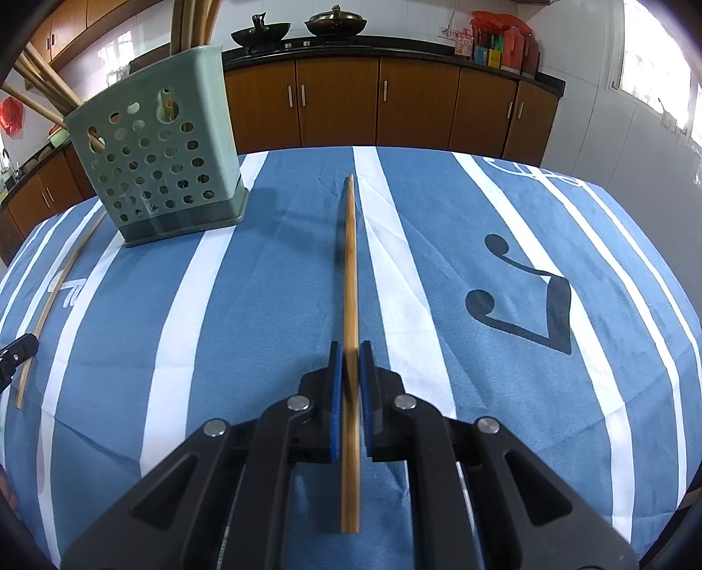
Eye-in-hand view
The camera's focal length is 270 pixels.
Is point column 458, row 261 nearer to the point the photo was taken from than point column 177, row 334? Answer yes or no.
no
Length of the straight line joining point column 565, row 380 and point column 177, row 334? [millimetres]
Around 233 millimetres.
Let me know the depth of point column 169, row 228. [millimetres]
It's about 189 millimetres away.
Depth reading at point column 565, row 380? [millimetres]
Somewhere near 114 millimetres.
Can you tell how far point column 448, row 244 is from the camera? [millimetres]
Its depth is about 187 millimetres.
Work out how far point column 231, row 342 is from the camera's viewpoint. [millimetres]
I'd say 134 millimetres.
